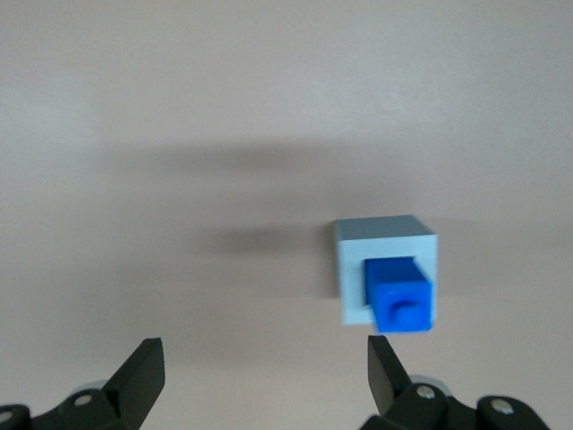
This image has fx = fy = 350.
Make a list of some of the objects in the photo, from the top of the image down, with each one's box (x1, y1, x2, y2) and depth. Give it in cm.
1. light blue box: [335, 215, 438, 325], 34.2 cm
2. blue plastic block: [364, 257, 432, 332], 30.0 cm

